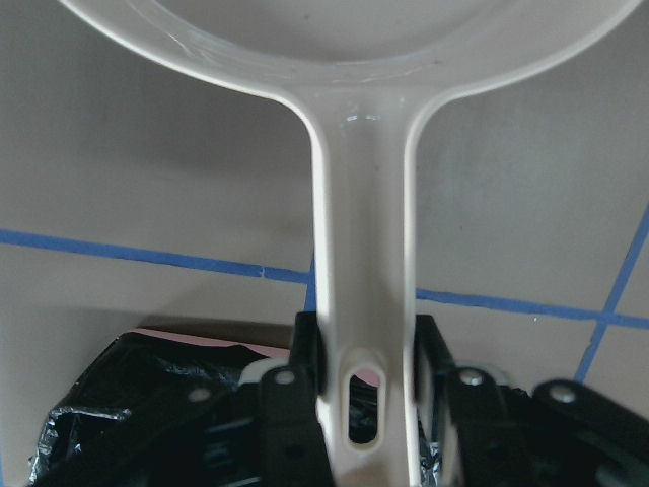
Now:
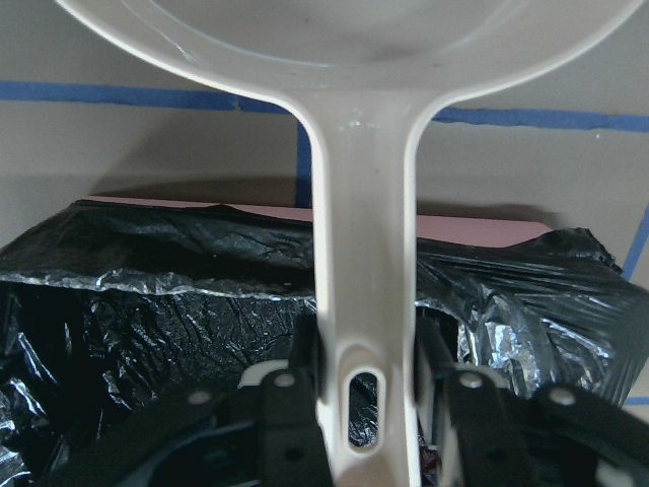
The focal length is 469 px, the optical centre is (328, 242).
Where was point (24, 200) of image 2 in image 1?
[87, 325]
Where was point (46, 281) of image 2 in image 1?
[115, 417]
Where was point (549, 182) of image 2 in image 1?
[497, 349]
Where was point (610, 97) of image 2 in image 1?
[546, 293]
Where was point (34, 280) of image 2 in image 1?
[106, 415]
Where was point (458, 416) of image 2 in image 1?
on the gripper
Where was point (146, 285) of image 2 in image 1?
hidden
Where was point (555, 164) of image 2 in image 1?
[502, 337]
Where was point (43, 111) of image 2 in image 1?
[116, 264]
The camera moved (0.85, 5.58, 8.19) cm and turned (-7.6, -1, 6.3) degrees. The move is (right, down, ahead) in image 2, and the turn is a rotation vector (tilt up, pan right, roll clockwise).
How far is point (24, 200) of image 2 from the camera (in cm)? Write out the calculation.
In image 1: (87, 325)
Lens distortion: small
With the camera's turn undone = (87, 325) rotated by (7.6, 1, -6.3) degrees = (108, 286)
Disparity in y = 286 - 200 = 86 px
Pixels from centre = 286 - 242 = 44 px
Depth = (focal length * move down - pixels from centre * move ahead) / disparity = (469 * 5.58 - 44 * 8.19) / 86 = (2617.02 - 360.36) / 86 = 2256.66 / 86 = 26.2 cm
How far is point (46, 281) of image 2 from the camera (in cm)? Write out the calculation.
In image 1: (115, 417)
Lens distortion: small
With the camera's turn undone = (115, 417) rotated by (7.6, 1, -6.3) degrees = (150, 369)
Disparity in x = 150 - 46 = 104 px
Pixels from centre = 150 - 328 = -178 px
Depth = (focal length * move right - pixels from centre * move ahead) / disparity = (469 * 0.85 - (-178) * 8.19) / 104 = (398.65 - (-1457.82)) / 104 = 1856.47 / 104 = 17.9 cm
